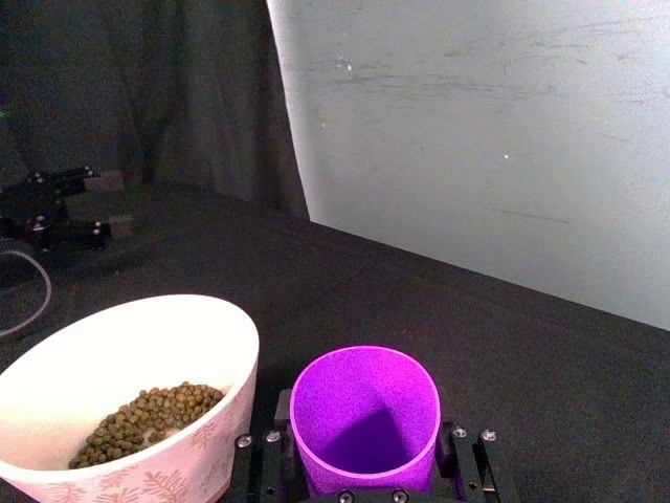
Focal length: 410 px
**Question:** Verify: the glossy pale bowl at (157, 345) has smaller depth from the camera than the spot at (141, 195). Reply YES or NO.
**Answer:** YES

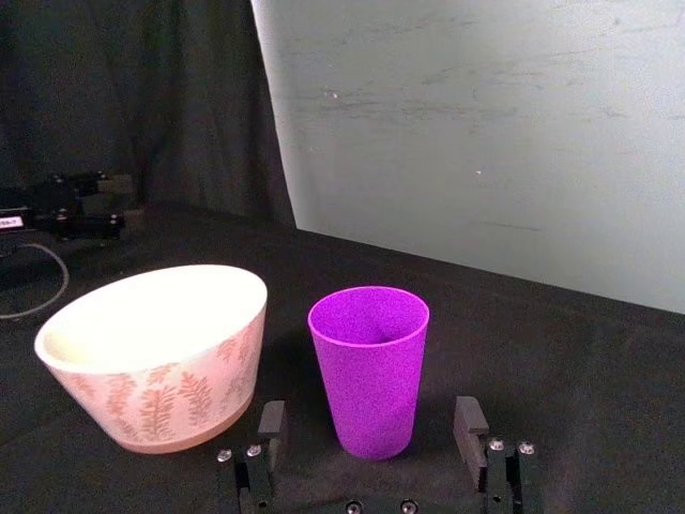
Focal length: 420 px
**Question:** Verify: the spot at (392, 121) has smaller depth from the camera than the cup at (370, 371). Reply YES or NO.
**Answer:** NO

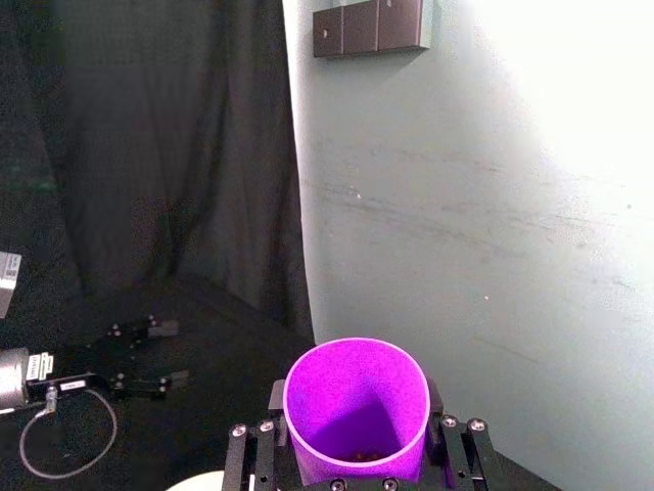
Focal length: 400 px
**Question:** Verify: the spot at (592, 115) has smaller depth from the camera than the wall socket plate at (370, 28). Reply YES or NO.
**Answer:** YES

